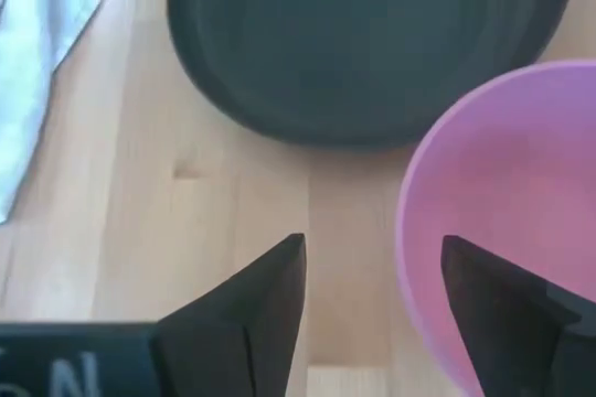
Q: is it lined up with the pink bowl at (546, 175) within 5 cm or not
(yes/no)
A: no
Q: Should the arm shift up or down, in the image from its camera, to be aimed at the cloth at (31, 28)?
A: up
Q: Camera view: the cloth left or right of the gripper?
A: left
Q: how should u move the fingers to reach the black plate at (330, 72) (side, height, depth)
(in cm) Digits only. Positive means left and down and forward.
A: [1.4, -5.1, 15.6]
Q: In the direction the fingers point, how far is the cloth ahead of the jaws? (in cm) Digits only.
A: 19.9
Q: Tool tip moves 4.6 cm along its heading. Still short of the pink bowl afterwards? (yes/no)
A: yes
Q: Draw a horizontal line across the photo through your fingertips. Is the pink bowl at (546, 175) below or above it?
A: above
